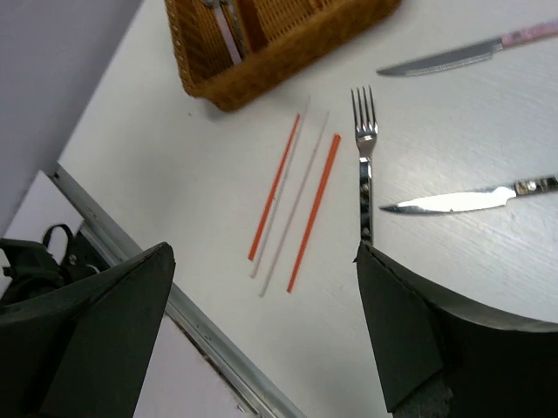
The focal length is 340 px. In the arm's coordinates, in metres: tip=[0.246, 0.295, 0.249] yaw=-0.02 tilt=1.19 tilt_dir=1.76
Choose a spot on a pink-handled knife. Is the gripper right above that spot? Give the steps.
Pink-handled knife: pixel (462, 54)
Spot straight below the gripper: (376, 281)
Offset right in the picture ≈ 0.104 m
Offset up in the picture ≈ 0.227 m
Picture right, in the arm's axes = (cos(yaw), sin(yaw)) = (cos(-0.02), sin(-0.02)) = (1.000, -0.020)
Picture up, in the arm's axes = (-sin(yaw), cos(yaw)) = (0.020, 1.000)
Move = offset right × picture right + offset up × picture up = 0.104 × (1.000, -0.020) + 0.227 × (0.020, 1.000) = (0.109, 0.225) m
New position = tip + move = (0.246, 0.295) + (0.109, 0.225) = (0.355, 0.520) m
Distance to move = √(0.109² + 0.225²) = 0.250 m
Lined up (within 0.02 m)? 0.250 ≥ 0.02, so no
